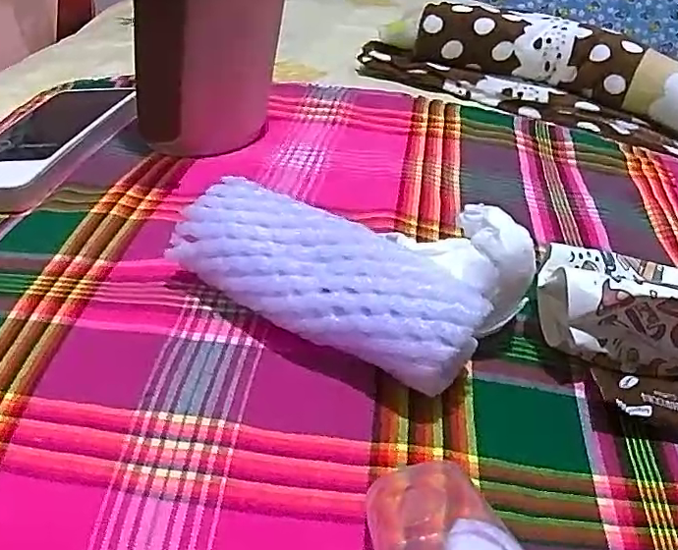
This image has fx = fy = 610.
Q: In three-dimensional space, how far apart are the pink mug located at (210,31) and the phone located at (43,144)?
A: 4.3 in
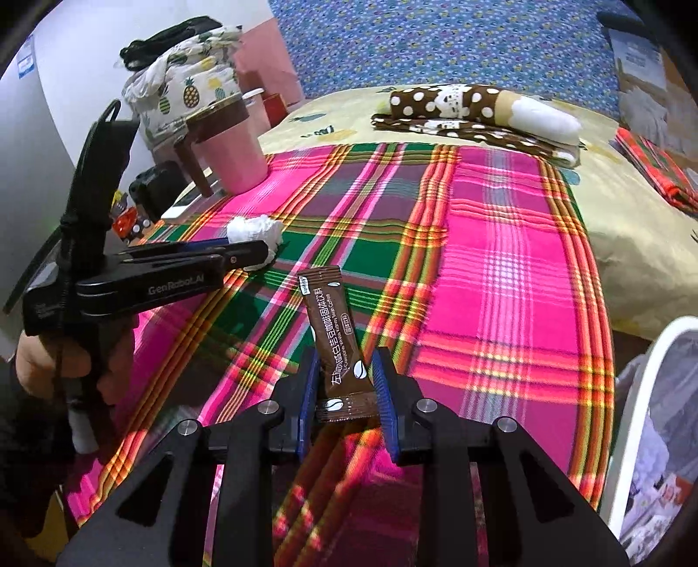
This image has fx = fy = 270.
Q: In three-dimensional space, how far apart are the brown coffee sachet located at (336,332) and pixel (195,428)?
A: 3.3 in
